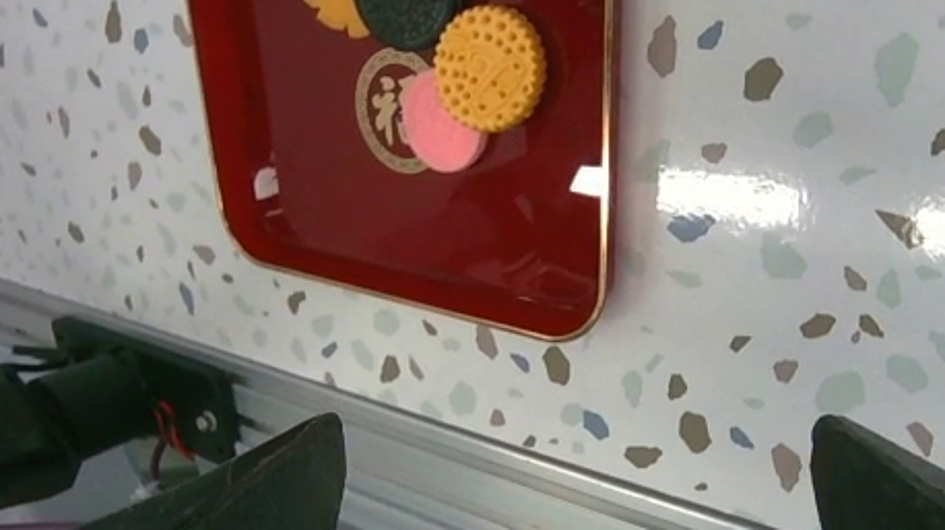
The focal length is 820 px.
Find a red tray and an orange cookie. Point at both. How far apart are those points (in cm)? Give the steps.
Red tray: pixel (500, 242), depth ≈ 36.3 cm
Orange cookie: pixel (492, 50), depth ≈ 31.4 cm
Gap across the image ≈ 6.9 cm
Depth gap = 36.3 − 31.4 = 4.9 cm
Distance = √(gap across the image² + depth gap²) = √(6.9² + 4.9²) = 8.5 cm
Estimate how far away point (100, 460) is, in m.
0.663
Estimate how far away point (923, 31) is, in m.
0.250
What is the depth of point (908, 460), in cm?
11.6
